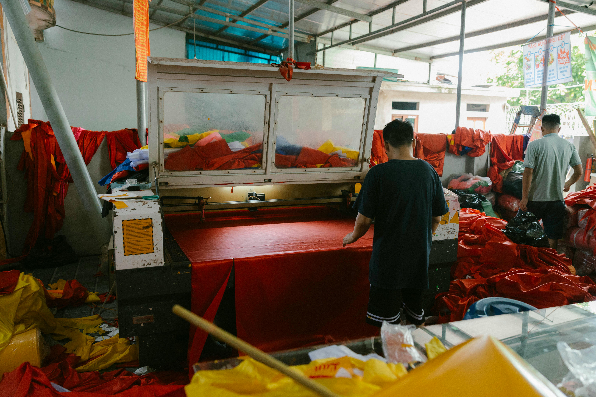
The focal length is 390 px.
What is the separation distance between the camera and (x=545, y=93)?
6.35 metres

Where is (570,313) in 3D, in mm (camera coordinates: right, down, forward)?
(1119, 473, 1584)

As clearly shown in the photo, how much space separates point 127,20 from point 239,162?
9.32 m

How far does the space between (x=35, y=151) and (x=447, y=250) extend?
514 centimetres

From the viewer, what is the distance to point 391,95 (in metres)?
12.4

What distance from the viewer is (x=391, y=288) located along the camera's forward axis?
87.4 inches

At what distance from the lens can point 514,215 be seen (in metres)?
6.41

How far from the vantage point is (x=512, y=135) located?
7141mm

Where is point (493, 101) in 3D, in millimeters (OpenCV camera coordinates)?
(7242, -3587, 14289)

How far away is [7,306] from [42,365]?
49 centimetres

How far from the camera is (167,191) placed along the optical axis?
10.8ft

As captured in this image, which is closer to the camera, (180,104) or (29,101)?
(180,104)

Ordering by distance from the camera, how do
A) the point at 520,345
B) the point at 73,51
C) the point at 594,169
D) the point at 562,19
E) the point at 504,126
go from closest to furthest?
1. the point at 520,345
2. the point at 594,169
3. the point at 562,19
4. the point at 73,51
5. the point at 504,126

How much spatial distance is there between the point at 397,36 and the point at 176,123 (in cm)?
867

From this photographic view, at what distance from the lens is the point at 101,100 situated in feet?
33.0

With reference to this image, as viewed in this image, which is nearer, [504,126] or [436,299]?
[436,299]

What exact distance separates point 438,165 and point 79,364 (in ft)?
19.8

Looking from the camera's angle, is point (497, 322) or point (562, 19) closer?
point (497, 322)

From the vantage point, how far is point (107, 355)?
107 inches

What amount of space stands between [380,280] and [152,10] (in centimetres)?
969

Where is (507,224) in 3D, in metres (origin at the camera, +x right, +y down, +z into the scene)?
(2.21, 0.28, 4.07)

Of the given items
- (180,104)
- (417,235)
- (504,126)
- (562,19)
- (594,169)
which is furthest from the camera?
(504,126)

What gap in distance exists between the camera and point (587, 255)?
13.7 ft
